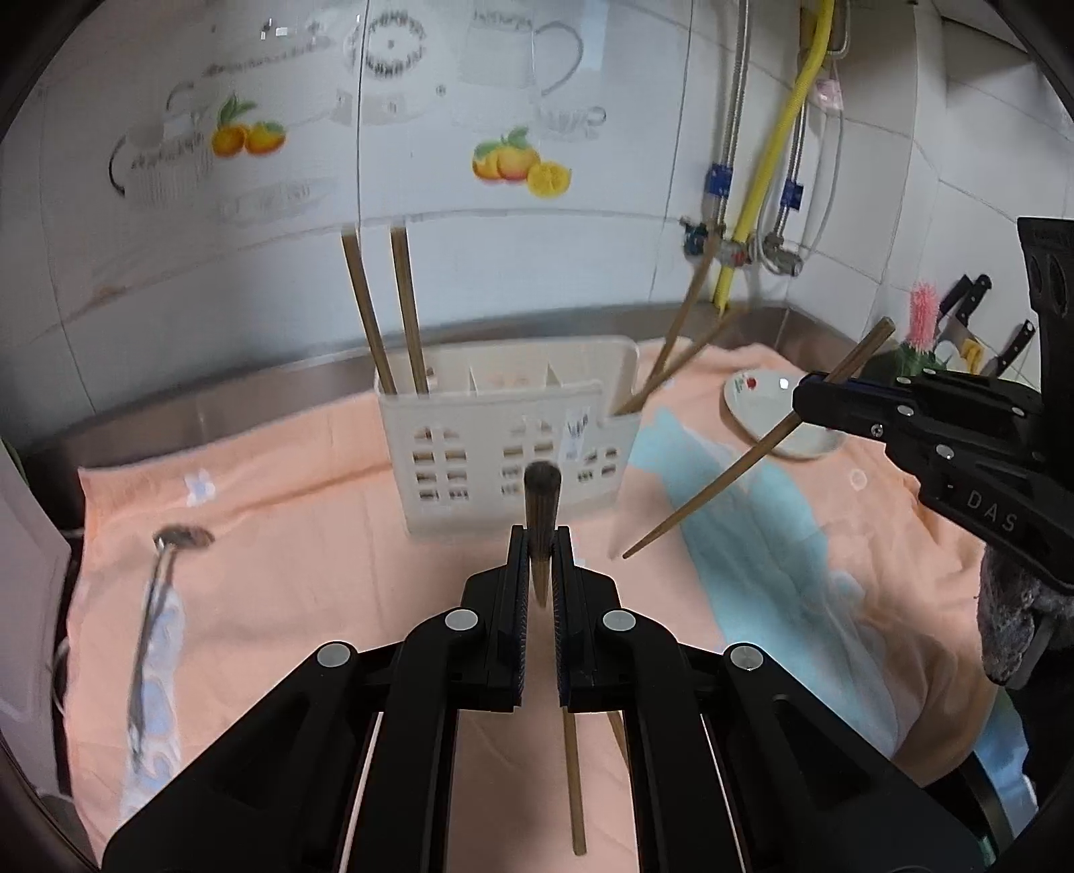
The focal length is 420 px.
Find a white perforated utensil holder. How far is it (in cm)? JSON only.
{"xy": [501, 407], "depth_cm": 25.8}
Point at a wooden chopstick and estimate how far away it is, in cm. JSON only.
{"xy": [852, 362], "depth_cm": 12.6}
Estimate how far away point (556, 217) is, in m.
0.368
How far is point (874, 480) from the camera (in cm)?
40.1
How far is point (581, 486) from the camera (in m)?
0.336
